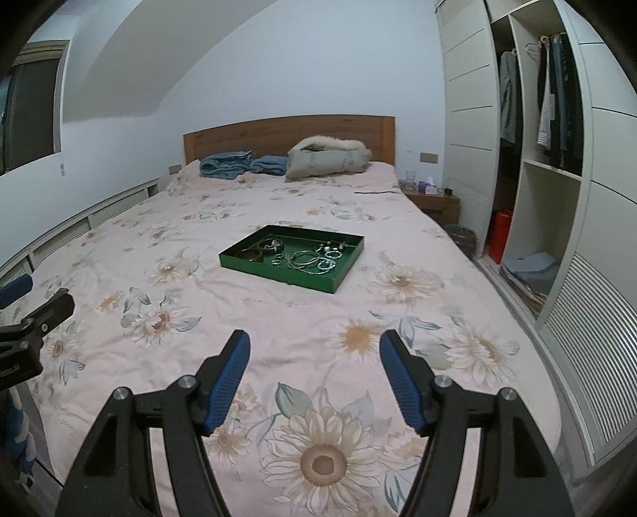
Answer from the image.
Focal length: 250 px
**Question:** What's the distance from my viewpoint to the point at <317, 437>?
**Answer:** around 22.6 centimetres

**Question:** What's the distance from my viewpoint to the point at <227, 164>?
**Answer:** around 161.8 centimetres

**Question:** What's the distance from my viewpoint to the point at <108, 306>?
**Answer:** around 41.3 centimetres

